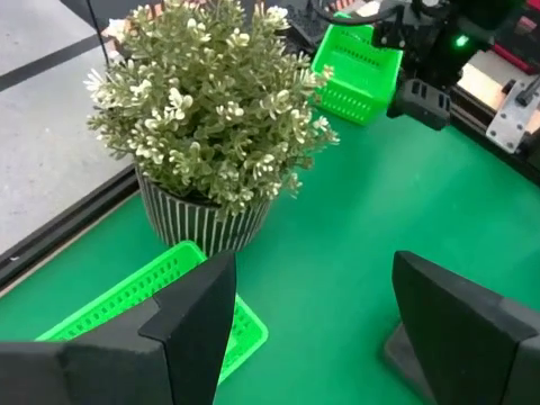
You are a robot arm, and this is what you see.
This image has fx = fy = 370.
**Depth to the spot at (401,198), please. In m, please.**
approximately 0.472 meters

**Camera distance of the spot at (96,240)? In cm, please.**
approximately 37.3 centimeters

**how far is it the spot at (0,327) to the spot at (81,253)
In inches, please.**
approximately 3.4 inches

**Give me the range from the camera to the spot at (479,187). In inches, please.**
approximately 20.0 inches

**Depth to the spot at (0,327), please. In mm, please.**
approximately 320 millimeters

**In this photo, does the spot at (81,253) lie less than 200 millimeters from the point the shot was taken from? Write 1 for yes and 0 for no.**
0

